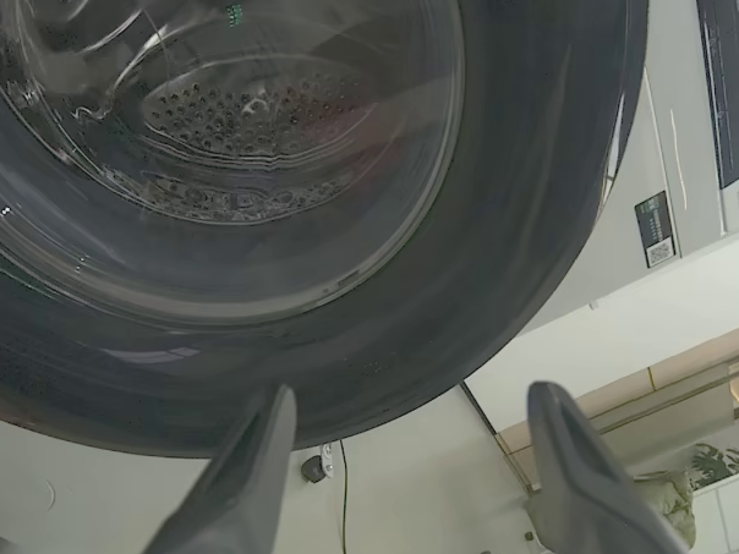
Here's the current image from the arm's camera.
(1) Estimate how far from the lens pixel (723, 221) is.
[A] 105.9cm
[B] 68.0cm
[C] 43.7cm
[D] 28.1cm
Solution: C
(2) please estimate depth for pixel (94, 341)
[A] 63.5cm
[B] 33.8cm
Solution: B
(3) What's the z-distance of pixel (726, 105) from the camera?
[A] 9.8cm
[B] 5.0cm
[C] 38.3cm
[D] 19.4cm
Solution: C
(4) what depth is pixel (288, 40) at
[A] 18.2cm
[B] 31.7cm
Solution: B
(5) Is the separation between pixel (724, 38) and the camera under 80cm?
[A] No
[B] Yes
Solution: B
